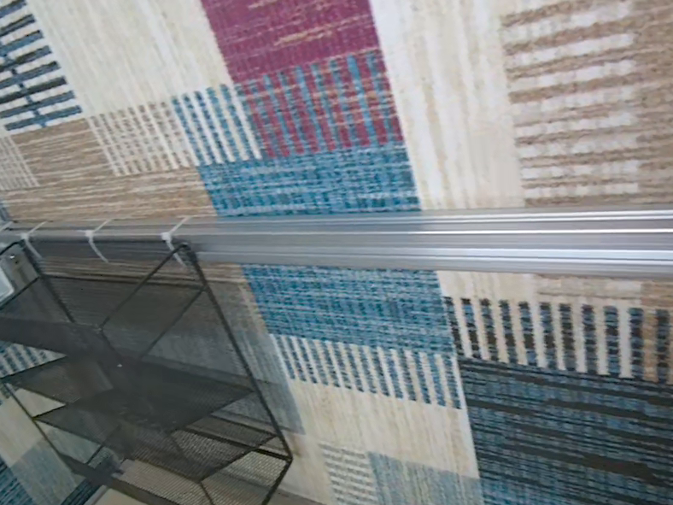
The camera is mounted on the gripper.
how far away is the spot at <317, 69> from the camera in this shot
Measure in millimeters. 422 mm.
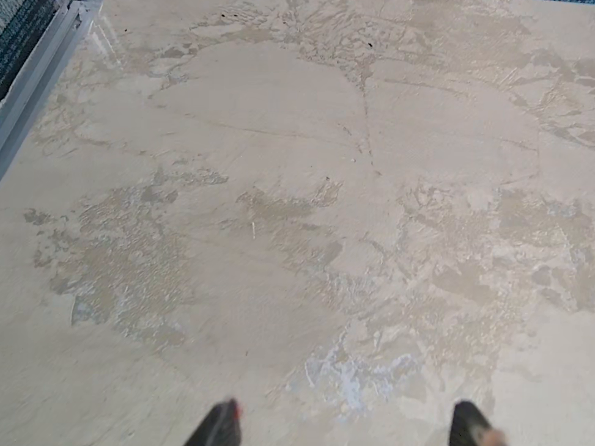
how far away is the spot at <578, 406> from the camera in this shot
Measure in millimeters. 226 mm.
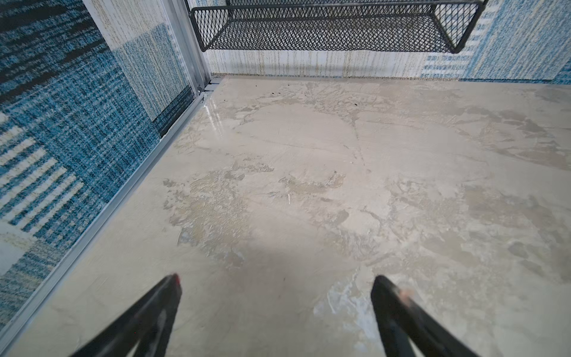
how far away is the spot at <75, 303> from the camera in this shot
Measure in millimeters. 168 mm.
